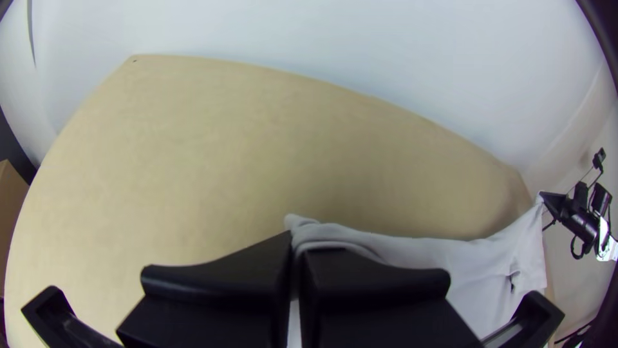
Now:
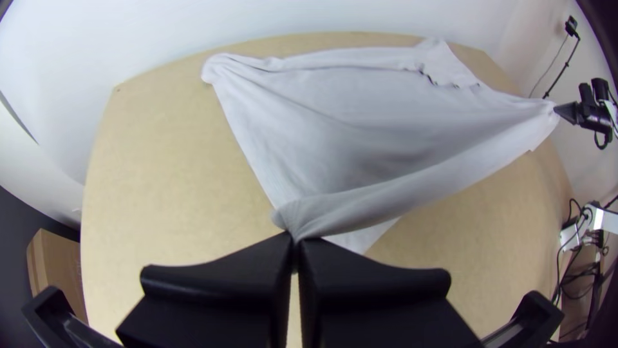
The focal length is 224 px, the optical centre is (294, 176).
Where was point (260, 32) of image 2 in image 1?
[330, 73]
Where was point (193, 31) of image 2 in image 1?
[255, 33]
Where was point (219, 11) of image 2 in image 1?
[298, 24]
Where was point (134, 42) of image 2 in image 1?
[180, 10]
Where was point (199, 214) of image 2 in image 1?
hidden
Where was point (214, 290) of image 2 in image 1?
on the gripper
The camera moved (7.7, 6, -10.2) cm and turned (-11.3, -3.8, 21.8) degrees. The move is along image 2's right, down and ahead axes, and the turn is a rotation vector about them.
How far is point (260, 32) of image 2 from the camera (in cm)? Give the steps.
Match in image 1: (330, 73)
Lens distortion: too large to triangulate
Estimated depth ≈ 41.7 cm
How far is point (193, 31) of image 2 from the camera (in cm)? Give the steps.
Match in image 1: (255, 33)
Lens distortion: too large to triangulate
Estimated depth ≈ 35.7 cm
